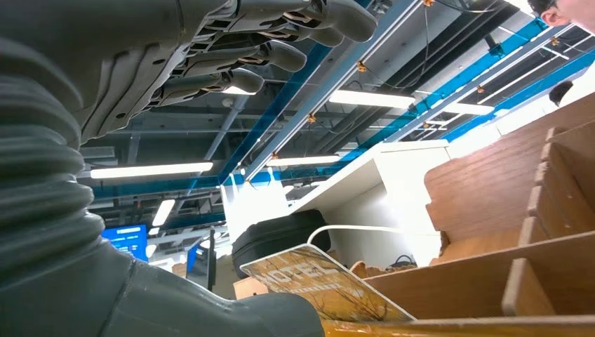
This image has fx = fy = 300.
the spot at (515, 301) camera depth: 3.3 inches
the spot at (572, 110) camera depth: 6.8 inches
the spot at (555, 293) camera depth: 3.6 inches
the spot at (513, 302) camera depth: 3.3 inches
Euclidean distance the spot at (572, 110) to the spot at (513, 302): 6.0 inches
